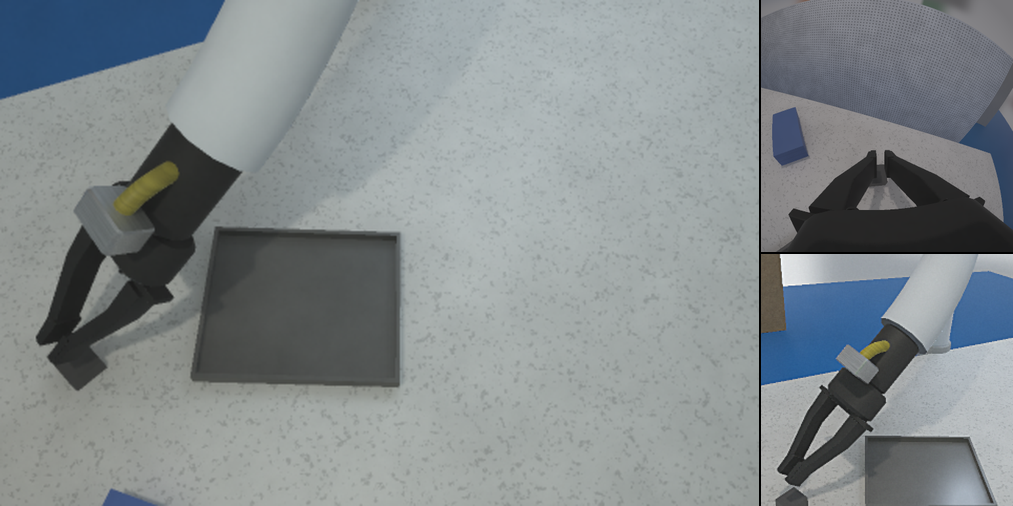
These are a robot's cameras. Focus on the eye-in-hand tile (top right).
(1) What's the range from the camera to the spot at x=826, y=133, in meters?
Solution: approximately 0.23 m
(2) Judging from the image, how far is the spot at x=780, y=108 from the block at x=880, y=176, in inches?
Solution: approximately 12 in
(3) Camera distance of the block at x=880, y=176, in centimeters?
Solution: approximately 18 cm
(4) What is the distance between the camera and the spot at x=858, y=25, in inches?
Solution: approximately 11 in
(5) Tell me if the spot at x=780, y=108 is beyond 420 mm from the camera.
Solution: no
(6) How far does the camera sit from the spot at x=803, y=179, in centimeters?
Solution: approximately 15 cm
